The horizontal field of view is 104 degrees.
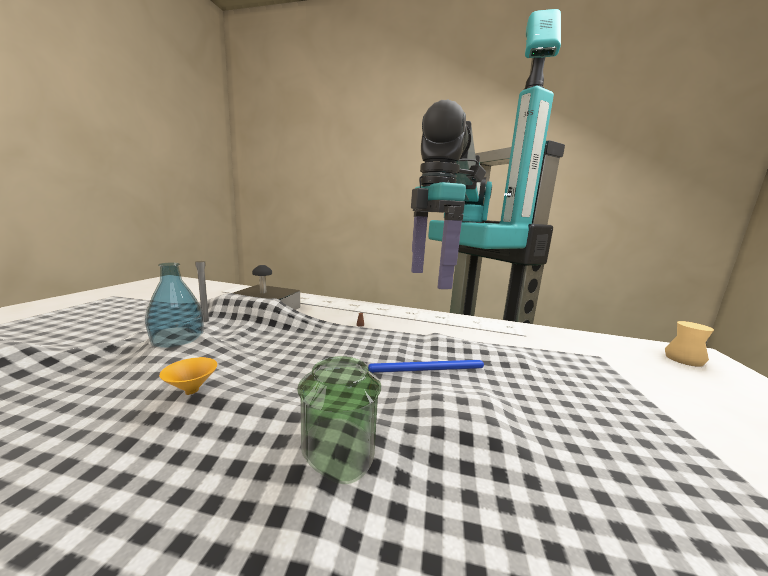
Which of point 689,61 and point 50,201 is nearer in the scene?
point 50,201

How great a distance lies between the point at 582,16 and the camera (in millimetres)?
1968

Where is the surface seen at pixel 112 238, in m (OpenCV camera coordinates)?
(-1.777, -0.324, 1.975)

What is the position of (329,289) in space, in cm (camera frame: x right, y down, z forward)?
(-52.3, 1.4, 289.8)

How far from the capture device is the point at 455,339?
0.671 m

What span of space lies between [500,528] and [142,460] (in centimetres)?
37.2

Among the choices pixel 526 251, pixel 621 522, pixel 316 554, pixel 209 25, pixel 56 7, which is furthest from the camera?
pixel 209 25

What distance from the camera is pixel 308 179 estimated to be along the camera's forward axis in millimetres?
2709

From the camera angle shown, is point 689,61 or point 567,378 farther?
point 689,61

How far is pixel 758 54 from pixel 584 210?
3.921 feet

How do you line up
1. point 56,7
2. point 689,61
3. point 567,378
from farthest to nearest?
1. point 689,61
2. point 56,7
3. point 567,378

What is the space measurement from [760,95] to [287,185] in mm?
3317

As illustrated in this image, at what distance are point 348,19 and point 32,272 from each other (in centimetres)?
266.5

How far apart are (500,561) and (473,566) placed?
0.024 metres

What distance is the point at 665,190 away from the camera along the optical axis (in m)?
2.054

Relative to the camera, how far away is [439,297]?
2.632 meters

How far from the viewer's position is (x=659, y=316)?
222.7 centimetres

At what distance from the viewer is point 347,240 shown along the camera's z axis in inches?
107.86

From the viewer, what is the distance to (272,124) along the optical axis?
8.806 feet

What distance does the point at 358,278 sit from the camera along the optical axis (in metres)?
2.794

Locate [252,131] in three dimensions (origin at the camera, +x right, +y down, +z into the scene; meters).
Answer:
(-1.197, -1.425, 2.749)

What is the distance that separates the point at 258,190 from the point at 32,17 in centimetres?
152.8

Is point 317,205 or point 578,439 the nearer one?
point 578,439
